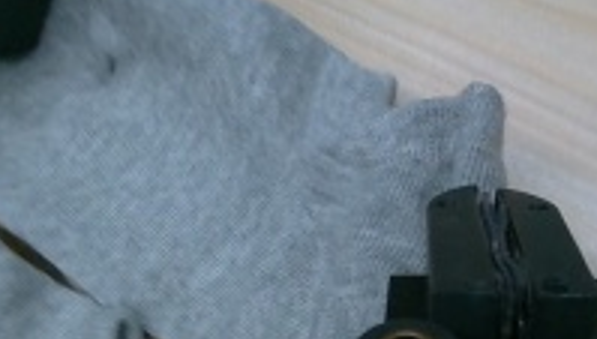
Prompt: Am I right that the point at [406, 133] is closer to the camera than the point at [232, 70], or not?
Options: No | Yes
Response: Yes

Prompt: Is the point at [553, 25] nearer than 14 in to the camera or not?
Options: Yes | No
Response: Yes

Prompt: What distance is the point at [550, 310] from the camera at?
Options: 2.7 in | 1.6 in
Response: 2.7 in

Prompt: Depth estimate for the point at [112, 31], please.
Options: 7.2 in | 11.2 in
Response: 7.2 in

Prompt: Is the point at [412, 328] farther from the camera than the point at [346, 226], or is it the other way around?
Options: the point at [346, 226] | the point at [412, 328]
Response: the point at [346, 226]

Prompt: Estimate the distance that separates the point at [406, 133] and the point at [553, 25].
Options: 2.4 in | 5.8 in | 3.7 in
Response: 2.4 in

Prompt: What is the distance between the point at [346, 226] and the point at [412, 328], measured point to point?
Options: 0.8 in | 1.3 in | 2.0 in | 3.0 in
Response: 2.0 in

